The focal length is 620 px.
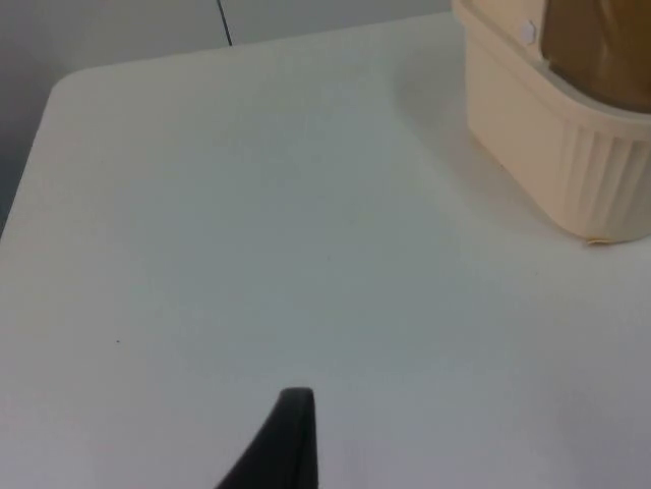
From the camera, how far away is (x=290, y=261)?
518 millimetres

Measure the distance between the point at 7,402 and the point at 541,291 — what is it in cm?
40.1

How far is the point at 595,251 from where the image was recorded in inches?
19.31

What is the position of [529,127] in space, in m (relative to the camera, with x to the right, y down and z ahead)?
(0.154, -0.099, 0.484)

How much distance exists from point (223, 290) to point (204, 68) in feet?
1.120

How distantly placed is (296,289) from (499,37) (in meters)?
0.244

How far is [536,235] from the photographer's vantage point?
507mm

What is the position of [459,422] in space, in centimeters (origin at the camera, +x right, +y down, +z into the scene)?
(8.4, 10.8, 40.8)

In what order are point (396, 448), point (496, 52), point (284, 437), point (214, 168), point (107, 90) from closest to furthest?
point (284, 437) → point (396, 448) → point (496, 52) → point (214, 168) → point (107, 90)

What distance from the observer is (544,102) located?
0.444 metres

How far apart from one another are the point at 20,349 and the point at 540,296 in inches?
15.73

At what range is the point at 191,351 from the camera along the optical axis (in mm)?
469

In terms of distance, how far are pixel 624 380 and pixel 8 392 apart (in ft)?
1.421

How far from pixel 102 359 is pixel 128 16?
17.00 inches

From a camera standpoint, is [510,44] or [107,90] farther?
[107,90]

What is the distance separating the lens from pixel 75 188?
61.4 centimetres

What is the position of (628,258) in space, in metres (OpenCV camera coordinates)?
(0.228, 0.002, 0.482)

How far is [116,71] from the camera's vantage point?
2.462ft

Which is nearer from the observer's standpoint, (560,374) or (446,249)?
(560,374)

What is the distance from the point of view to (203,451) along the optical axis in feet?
1.359

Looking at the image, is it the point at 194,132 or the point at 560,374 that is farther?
the point at 194,132

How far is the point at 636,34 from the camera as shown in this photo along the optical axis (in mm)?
392

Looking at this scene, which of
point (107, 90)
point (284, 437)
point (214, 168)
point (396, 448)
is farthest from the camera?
point (107, 90)
